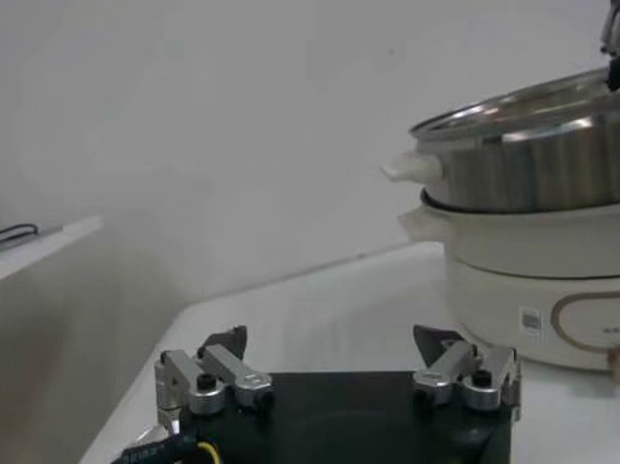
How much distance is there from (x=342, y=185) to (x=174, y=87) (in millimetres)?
322

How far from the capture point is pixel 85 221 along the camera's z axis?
66.7 centimetres

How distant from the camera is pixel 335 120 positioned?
2.288 ft

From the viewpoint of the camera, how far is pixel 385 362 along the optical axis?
0.43 m

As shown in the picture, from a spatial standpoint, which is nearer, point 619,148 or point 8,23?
point 619,148

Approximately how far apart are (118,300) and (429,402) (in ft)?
2.46

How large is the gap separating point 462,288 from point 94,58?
65.4cm

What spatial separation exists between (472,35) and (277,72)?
0.32 meters

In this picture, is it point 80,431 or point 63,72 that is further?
point 80,431

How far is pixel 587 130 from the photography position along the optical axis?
27.5 cm

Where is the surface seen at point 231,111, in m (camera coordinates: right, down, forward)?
(-0.130, -0.200, 0.692)

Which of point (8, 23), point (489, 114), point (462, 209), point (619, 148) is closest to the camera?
point (619, 148)

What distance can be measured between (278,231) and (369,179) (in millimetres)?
184

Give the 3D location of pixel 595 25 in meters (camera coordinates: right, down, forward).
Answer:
(0.449, -0.324, 0.659)

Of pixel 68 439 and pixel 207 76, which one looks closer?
pixel 207 76

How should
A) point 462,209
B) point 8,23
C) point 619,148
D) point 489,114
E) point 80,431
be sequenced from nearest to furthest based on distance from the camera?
point 619,148 < point 462,209 < point 489,114 < point 8,23 < point 80,431

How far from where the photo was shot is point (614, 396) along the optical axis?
0.31 meters

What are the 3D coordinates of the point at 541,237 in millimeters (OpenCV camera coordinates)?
(175, 4, 316)

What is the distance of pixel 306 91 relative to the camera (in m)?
0.69

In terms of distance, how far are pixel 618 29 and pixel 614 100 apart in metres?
0.22

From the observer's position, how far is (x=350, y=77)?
26.75 inches

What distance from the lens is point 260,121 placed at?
697 millimetres

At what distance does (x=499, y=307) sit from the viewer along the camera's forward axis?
0.37 metres
